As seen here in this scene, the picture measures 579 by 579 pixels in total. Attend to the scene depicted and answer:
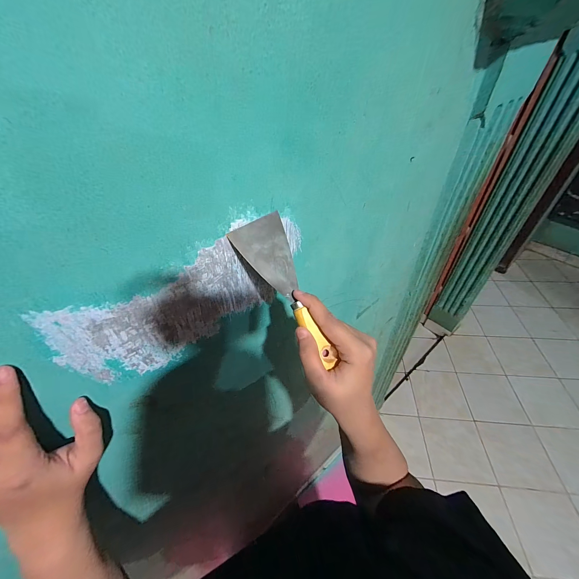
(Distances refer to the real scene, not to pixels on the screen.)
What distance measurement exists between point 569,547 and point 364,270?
147.2 centimetres

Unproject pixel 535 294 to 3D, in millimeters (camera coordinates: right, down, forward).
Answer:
(1804, 35, 1904)

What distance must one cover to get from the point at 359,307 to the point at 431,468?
3.973 feet

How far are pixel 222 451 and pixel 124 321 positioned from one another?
1.606 feet

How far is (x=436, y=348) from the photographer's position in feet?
5.497

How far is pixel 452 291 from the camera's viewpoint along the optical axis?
163.9 cm

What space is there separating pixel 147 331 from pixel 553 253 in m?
2.832

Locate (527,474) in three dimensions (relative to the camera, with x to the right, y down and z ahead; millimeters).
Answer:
(1113, 864, 1212)

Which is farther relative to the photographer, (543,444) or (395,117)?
(543,444)

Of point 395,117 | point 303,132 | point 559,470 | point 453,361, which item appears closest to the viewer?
point 303,132

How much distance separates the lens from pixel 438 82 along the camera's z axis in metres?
0.319

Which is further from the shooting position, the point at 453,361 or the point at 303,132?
the point at 453,361

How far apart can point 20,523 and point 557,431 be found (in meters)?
1.883

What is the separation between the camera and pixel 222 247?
24.5 centimetres

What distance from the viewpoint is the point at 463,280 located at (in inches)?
61.19

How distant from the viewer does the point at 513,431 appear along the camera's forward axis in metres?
1.326

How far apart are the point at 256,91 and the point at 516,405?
1.932 metres

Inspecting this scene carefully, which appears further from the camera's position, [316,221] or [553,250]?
[553,250]

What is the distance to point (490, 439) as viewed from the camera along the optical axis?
4.446 ft

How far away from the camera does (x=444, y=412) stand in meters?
1.427

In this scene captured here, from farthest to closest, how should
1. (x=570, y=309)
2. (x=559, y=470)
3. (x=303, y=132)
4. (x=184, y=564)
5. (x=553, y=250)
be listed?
(x=553, y=250) > (x=570, y=309) > (x=559, y=470) > (x=184, y=564) > (x=303, y=132)

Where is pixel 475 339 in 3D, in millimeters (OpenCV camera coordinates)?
(1198, 320, 1673)

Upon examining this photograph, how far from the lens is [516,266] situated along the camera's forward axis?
7.170 ft
